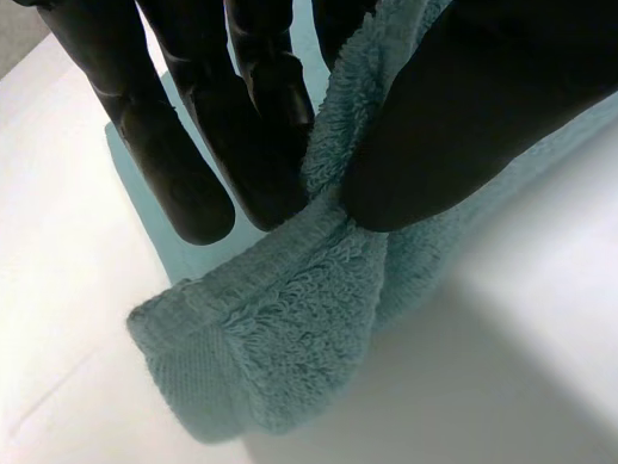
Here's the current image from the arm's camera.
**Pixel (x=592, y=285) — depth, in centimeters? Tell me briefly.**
Seen from the camera, pixel (x=592, y=285) lies at a depth of 17.2 cm.

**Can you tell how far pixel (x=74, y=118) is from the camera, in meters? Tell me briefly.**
The camera sees pixel (x=74, y=118) at a depth of 0.466 m.

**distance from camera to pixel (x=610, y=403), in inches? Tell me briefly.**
Along the camera's viewing axis, pixel (x=610, y=403) is 6.0 in out.

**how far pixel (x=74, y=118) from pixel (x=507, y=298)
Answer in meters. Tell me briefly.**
Pixel (x=74, y=118) and pixel (x=507, y=298) sit about 0.441 m from each other.

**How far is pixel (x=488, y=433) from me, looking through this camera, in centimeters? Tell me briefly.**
From the lens, pixel (x=488, y=433) is about 16.3 cm away.

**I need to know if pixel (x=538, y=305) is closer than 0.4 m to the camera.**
Yep

